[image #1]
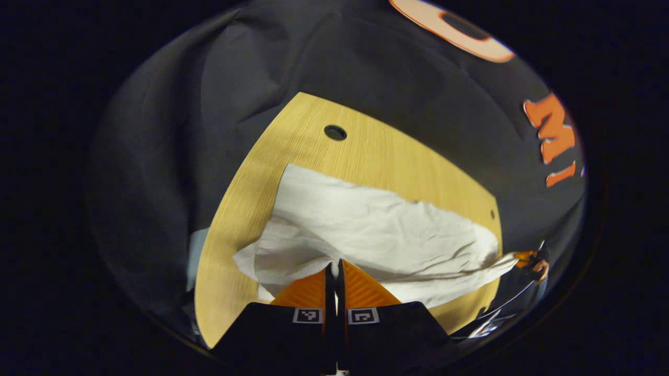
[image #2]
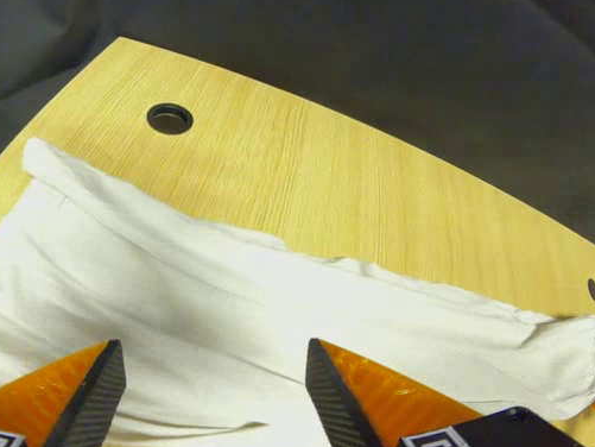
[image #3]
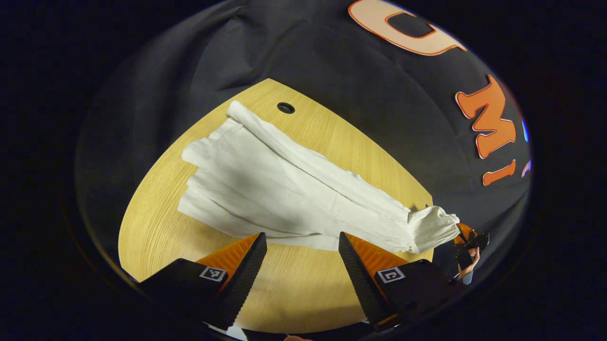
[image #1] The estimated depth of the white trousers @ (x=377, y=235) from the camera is 303 mm.
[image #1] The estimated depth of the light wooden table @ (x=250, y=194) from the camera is 270 mm.
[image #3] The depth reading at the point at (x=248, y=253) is 96 mm.
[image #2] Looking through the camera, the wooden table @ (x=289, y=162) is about 444 mm away.
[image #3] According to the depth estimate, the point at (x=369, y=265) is 78 mm from the camera.
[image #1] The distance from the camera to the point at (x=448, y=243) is 342 mm.
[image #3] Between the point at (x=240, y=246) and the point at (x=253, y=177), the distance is 155 mm.
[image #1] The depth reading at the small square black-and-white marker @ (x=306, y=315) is 60 mm.
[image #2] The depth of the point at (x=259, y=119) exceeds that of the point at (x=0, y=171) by 191 mm.
